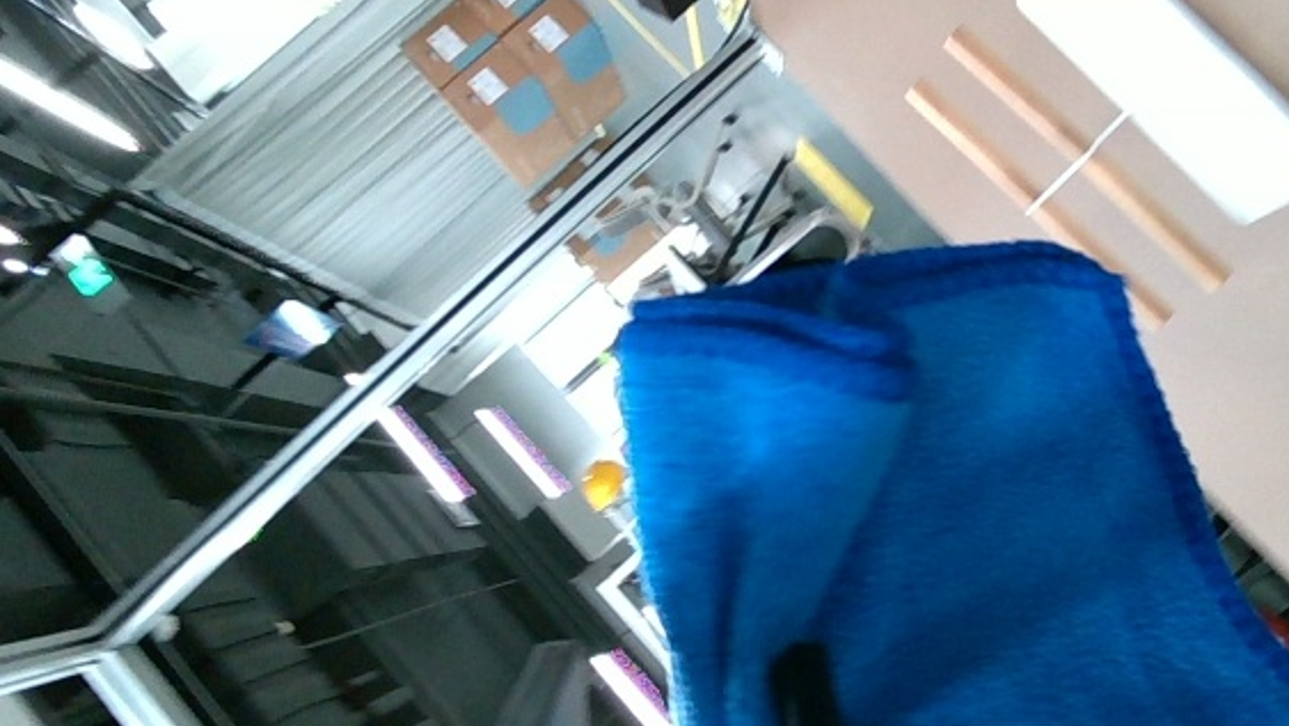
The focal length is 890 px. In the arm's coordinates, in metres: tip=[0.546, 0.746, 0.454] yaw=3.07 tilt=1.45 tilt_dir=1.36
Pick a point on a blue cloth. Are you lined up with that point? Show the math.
Blue cloth: pixel (907, 461)
Where the gripper would land, going straight down: (880, 504)
Gap right in the picture ~ -0.002 m
Gap up in the picture ~ -0.001 m
Picture right, in the arm's axes = (cos(yaw), sin(yaw)) = (cos(3.07), sin(3.07)) = (-0.997, 0.072)
Picture up, in the arm's axes = (-sin(yaw), cos(yaw)) = (-0.072, -0.997)
Move = gap right * picture right + gap up * picture up = -0.002 * (-0.997, 0.072) + (-0.001) * (-0.072, -0.997) = (0.002, 0.001) m
Target = tip + move = (0.546, 0.746) + (0.002, 0.001) = (0.548, 0.747) m
Distance to move = sqrt(0.002**2 + 0.001**2) = 0.002 m
Lined up (within 0.02 m)? 0.002 < 0.02, so yes
